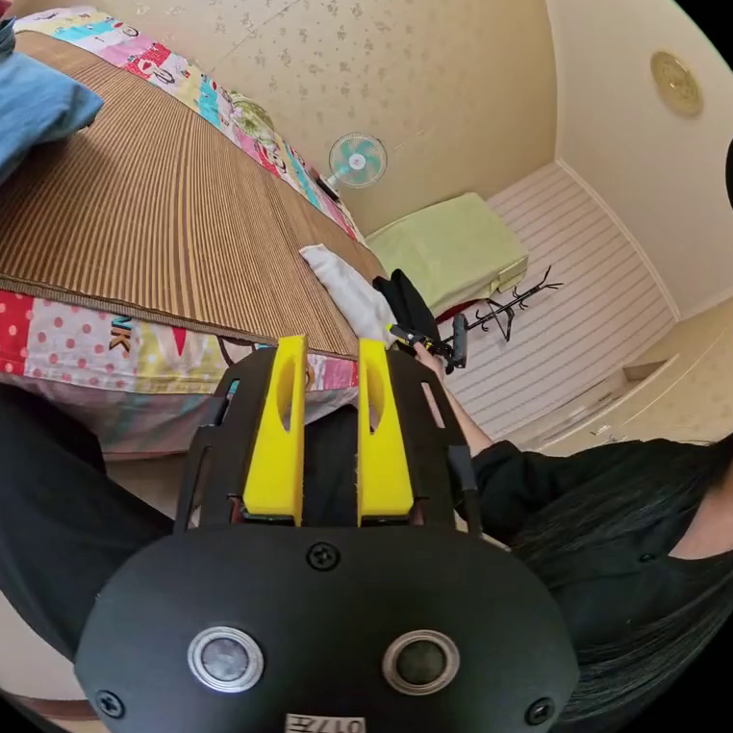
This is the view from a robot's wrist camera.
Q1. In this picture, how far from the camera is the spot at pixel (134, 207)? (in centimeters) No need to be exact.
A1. 25 centimeters, roughly.

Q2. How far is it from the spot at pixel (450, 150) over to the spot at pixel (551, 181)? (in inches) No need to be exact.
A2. approx 59 inches

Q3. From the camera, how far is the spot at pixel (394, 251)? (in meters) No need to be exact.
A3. 2.51 meters or so.

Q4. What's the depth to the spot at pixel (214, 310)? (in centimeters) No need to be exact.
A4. 34 centimeters.

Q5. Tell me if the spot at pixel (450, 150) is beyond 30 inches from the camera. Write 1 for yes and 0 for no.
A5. 1

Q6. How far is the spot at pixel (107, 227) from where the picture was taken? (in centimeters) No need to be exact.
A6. The camera is 21 centimeters from the spot at pixel (107, 227).

